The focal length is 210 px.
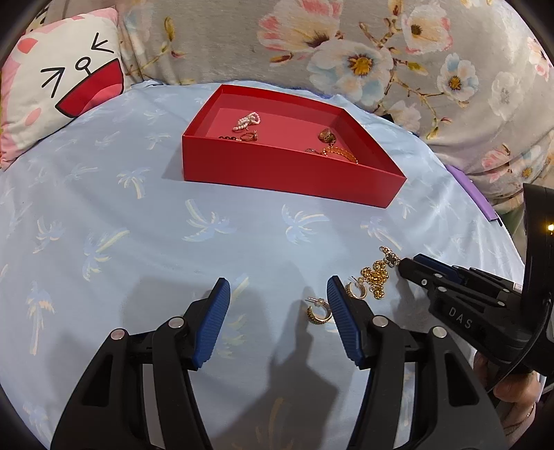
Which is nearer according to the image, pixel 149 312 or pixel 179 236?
pixel 149 312

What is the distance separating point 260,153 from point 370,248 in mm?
134

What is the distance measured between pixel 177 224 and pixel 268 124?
24.8 centimetres

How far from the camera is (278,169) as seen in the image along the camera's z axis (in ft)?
0.633

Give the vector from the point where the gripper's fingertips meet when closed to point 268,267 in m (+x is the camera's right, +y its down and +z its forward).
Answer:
(-0.006, -0.005, 0.020)

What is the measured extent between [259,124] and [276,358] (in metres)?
0.322

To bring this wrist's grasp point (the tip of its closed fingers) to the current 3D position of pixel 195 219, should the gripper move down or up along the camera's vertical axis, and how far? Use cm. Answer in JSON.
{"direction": "up", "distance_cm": 3.9}

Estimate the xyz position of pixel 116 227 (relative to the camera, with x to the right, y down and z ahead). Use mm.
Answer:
(-130, 3, 137)

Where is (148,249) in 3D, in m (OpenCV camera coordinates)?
(-0.094, 0.018, 0.134)

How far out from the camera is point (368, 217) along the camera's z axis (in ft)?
0.725

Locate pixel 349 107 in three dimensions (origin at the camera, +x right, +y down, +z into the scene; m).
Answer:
(0.170, -0.277, 0.427)

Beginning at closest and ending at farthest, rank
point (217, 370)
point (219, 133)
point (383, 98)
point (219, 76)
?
point (217, 370)
point (219, 133)
point (219, 76)
point (383, 98)

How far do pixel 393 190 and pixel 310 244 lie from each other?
132 mm

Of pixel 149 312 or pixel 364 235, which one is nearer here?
pixel 149 312

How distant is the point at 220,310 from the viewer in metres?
0.099

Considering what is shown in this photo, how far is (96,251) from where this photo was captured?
11.7 centimetres

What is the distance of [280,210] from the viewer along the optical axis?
0.638ft

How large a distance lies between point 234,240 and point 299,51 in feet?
1.579

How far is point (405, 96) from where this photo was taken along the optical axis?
0.443m

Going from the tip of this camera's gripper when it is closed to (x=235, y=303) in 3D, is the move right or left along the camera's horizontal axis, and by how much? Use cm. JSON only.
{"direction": "left", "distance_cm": 2.6}

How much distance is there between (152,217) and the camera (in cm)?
15.4

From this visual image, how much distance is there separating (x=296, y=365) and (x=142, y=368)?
8.5 centimetres

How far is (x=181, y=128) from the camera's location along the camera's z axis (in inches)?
10.49

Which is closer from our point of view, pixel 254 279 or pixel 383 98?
pixel 254 279

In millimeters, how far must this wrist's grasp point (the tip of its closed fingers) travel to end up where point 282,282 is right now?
15

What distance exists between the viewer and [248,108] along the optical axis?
35.1 cm

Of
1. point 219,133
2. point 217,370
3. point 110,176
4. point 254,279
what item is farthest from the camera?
point 219,133
